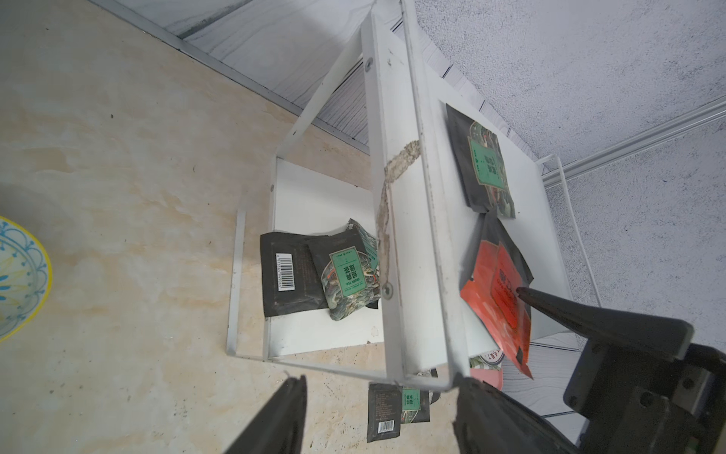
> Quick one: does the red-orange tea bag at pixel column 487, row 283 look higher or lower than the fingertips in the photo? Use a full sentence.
In the photo, the red-orange tea bag at pixel column 487, row 283 appears higher than the fingertips.
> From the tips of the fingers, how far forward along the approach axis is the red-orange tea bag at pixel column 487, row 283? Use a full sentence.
In the gripper's forward direction, the gap from the tips to the red-orange tea bag at pixel column 487, row 283 measures 6.5 cm.
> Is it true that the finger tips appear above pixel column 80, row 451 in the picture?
Yes.
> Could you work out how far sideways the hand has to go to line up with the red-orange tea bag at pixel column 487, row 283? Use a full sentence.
Measured left/right from the fingertips, the red-orange tea bag at pixel column 487, row 283 sits 7.0 cm to the right.
